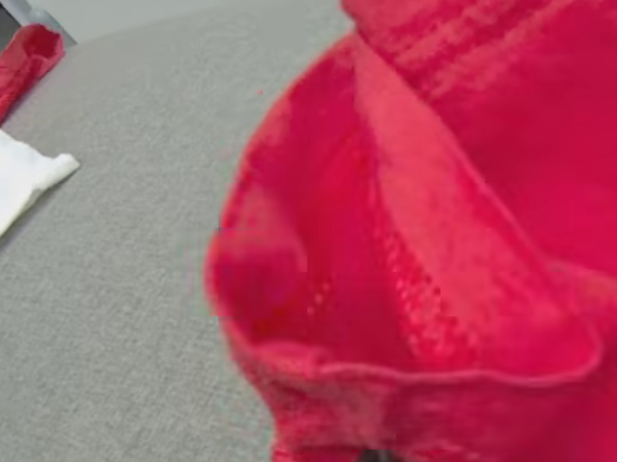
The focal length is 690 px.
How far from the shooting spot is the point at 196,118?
1.041 feet

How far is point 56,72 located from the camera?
481 millimetres

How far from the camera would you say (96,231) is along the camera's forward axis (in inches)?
11.27

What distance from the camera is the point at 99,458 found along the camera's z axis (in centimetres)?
19.1

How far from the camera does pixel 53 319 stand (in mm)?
253

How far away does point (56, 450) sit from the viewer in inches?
7.98

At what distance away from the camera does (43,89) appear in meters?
0.46

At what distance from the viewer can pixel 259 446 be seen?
16.5 centimetres

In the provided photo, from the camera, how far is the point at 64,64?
1.593ft
